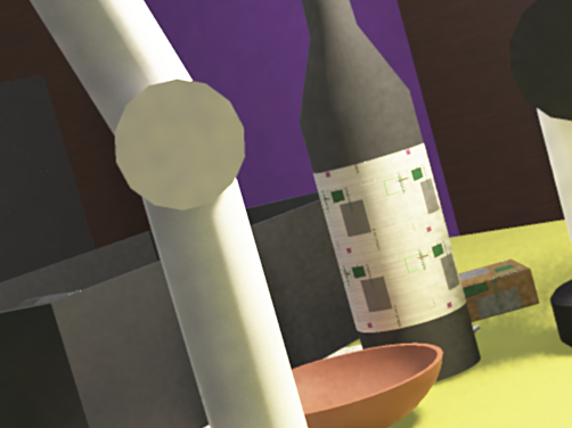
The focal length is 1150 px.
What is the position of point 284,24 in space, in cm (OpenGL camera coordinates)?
(-0.3, 37.7, -231.0)

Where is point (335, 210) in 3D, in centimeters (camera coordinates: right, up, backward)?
(3.2, 0.3, -75.4)

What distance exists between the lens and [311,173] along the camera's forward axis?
2.360 metres

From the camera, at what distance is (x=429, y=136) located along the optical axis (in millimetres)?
2464

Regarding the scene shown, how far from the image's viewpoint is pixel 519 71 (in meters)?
0.704

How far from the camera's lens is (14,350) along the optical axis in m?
0.744

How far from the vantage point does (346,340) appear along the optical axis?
0.943 metres

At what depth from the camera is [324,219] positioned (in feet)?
3.108

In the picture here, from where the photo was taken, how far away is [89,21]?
497 mm

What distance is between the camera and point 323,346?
0.917 metres

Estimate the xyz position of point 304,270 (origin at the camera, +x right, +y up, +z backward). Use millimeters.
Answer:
(15, -45, -916)

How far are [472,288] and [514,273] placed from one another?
3.5 centimetres

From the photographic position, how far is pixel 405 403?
2.107ft
